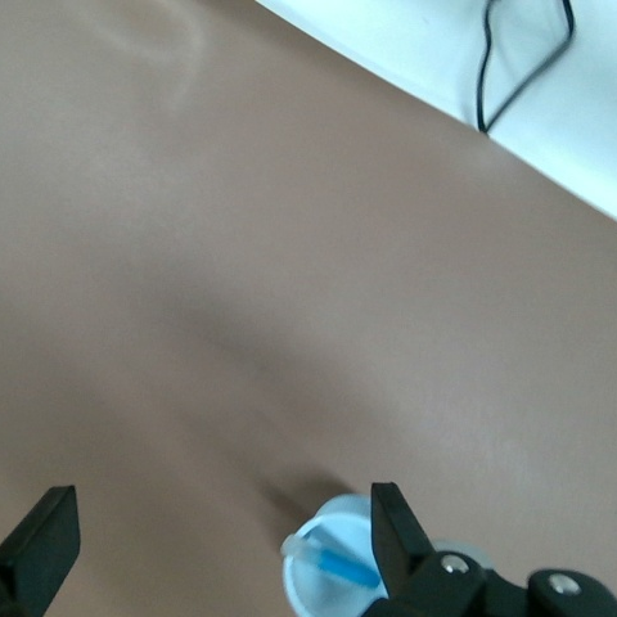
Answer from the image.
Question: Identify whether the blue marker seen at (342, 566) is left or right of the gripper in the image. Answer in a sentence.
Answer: In this image, the blue marker seen at (342, 566) sits on the gripper's right.

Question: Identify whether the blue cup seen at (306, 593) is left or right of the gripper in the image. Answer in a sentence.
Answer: In this image, the blue cup seen at (306, 593) sits on the gripper's right.

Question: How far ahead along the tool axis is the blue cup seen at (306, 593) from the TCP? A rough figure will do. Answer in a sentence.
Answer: The forward offset of the blue cup seen at (306, 593) from the gripper's fingertips along the tool axis is 21 cm.

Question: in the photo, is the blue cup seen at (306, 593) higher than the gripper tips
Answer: No.

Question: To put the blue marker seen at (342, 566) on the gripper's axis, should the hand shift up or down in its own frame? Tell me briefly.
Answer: It's down.

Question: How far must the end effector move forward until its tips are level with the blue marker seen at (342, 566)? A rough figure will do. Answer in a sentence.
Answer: In the gripper's forward direction, the gap from the tips to the blue marker seen at (342, 566) measures 22 cm.

